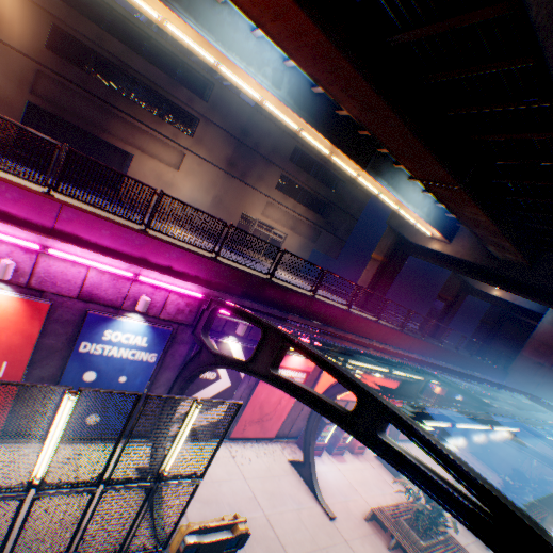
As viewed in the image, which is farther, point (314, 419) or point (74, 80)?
point (74, 80)

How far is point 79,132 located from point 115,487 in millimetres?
27514

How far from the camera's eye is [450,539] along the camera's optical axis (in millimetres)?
14604

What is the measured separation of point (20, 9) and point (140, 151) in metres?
10.3

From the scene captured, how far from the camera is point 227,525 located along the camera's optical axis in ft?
28.9

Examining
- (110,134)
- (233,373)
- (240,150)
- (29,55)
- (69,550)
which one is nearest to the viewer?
(69,550)

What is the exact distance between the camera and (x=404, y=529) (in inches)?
530

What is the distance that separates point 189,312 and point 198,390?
3.30 m

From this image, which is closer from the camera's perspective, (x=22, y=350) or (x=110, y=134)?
(x=22, y=350)

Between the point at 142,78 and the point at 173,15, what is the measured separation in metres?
16.0

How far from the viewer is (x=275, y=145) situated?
33.5 m

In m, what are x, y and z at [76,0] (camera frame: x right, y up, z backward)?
(-13.51, 18.43, -22.78)

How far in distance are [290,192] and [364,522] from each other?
1195 inches

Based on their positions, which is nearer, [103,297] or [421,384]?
[103,297]

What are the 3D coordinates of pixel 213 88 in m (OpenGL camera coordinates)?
(-5.35, 15.46, -28.73)

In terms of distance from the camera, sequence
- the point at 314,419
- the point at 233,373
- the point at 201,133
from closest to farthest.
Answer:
1. the point at 233,373
2. the point at 314,419
3. the point at 201,133

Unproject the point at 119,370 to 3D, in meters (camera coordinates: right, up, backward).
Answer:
(-4.94, -2.96, -10.21)

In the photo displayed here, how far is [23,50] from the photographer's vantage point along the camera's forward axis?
70.1ft

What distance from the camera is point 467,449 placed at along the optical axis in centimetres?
2927

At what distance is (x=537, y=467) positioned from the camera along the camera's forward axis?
2624cm

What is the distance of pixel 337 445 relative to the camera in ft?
57.4

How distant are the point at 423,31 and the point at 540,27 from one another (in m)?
2.54

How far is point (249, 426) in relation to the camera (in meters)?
14.6
